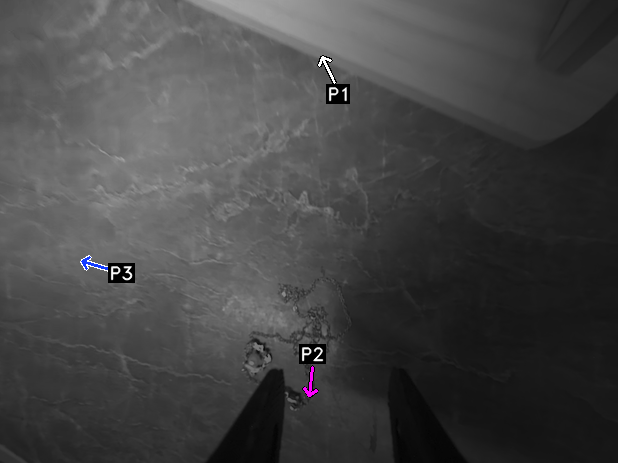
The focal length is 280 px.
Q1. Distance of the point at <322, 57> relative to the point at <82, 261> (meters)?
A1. That's roughly 0.177 metres.

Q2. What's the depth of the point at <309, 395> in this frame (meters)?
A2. Roughly 0.135 metres from the viewpoint.

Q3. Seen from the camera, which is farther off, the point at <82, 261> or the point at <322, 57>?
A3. The point at <82, 261> is further.

